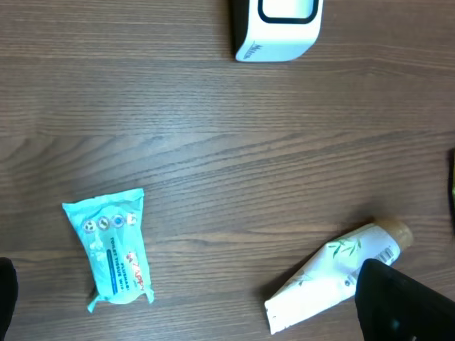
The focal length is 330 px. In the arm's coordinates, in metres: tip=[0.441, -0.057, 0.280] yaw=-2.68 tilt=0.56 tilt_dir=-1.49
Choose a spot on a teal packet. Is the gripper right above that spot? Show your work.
Teal packet: at (105, 216)
Where the gripper would land: (125, 206)
Error right in the image ≈ -0.021 m
Error up in the image ≈ -0.010 m
Image right, in the arm's axes = (cos(yaw), sin(yaw)) = (cos(-2.68), sin(-2.68)) = (-0.895, -0.445)
Image up, in the arm's axes = (-sin(yaw), cos(yaw)) = (0.445, -0.895)
Move = error right × image right + error up × image up = -0.021 × (-0.895, -0.445) + (-0.010) × (0.445, -0.895) = (0.014, 0.018) m
New position = tip + move = (0.441, -0.057) + (0.014, 0.018) = (0.455, -0.039) m
Length of the move = √(0.014² + 0.018²) = 0.023 m
Lined up (within 0.02 m)? 0.023 ≥ 0.02, so no
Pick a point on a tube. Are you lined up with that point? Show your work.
Tube: at (321, 285)
Where the gripper would land: (125, 206)
Error right in the image ≈ 0.236 m
Error up in the image ≈ -0.096 m
Image right, in the arm's axes = (cos(yaw), sin(yaw)) = (cos(-2.68), sin(-2.68)) = (-0.895, -0.445)
Image up, in the arm's axes = (-sin(yaw), cos(yaw)) = (0.445, -0.895)
Move = error right × image right + error up × image up = 0.236 × (-0.895, -0.445) + (-0.096) × (0.445, -0.895) = (-0.254, -0.019) m
New position = tip + move = (0.441, -0.057) + (-0.254, -0.019) = (0.187, -0.076) m
Length of the move = √((-0.254)² + (-0.019)²) = 0.255 m
Lined up (within 0.02 m)? 0.255 ≥ 0.02, so no
